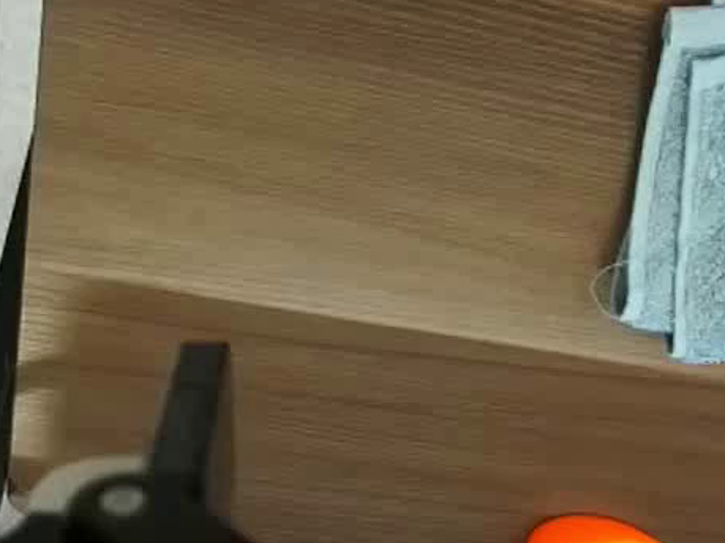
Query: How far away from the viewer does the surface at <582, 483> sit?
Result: roughly 627 mm
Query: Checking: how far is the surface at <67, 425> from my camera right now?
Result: roughly 600 mm
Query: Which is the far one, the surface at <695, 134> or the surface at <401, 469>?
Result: the surface at <401, 469>
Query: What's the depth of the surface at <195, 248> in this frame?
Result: roughly 540 mm
